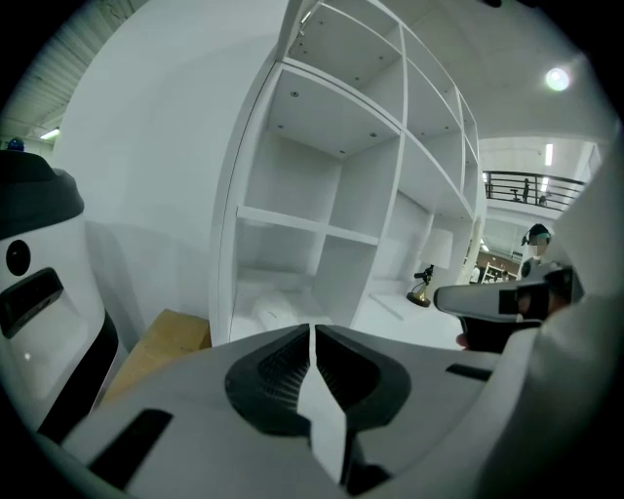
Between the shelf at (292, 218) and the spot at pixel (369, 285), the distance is 20.9 cm.
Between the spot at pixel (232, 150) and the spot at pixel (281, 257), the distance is 37.2 cm.
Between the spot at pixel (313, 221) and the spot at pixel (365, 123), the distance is 24.2 cm.
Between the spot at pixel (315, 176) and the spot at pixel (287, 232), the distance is 20.4 cm.
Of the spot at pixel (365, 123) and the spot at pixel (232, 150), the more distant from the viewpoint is the spot at pixel (365, 123).
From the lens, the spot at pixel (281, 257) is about 49.1 cm away.
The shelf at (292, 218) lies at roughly 20.6 cm from the camera.
